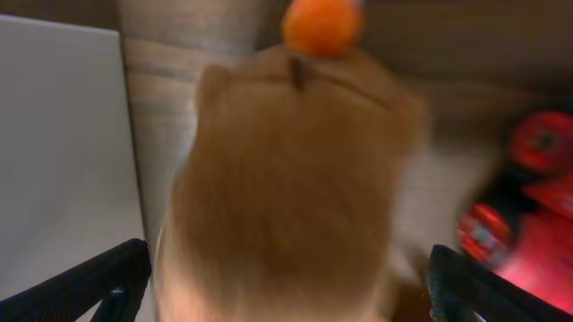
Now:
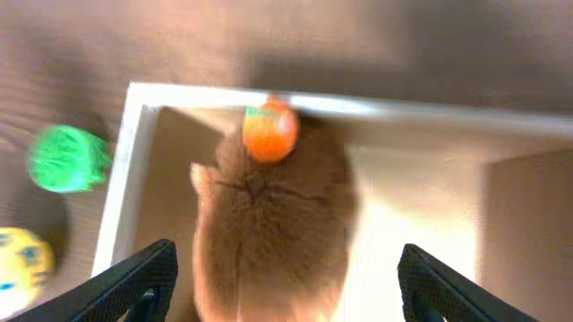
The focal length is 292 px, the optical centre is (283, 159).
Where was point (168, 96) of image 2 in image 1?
out of view
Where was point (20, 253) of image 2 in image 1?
out of view
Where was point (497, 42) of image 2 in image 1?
out of view
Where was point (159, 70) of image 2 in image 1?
out of view
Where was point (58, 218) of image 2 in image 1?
out of view
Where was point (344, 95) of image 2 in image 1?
out of view
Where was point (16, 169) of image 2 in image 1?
out of view
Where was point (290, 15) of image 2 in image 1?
out of view
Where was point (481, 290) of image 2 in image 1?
on the gripper
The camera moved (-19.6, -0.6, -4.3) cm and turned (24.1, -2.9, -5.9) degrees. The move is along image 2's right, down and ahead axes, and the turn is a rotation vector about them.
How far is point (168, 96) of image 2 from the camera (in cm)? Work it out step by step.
In image 1: out of view, so can't triangulate
Depth by eye: about 12.6 cm
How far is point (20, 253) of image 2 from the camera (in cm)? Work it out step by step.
In image 1: out of view, so can't triangulate
Depth by eye: about 20.5 cm
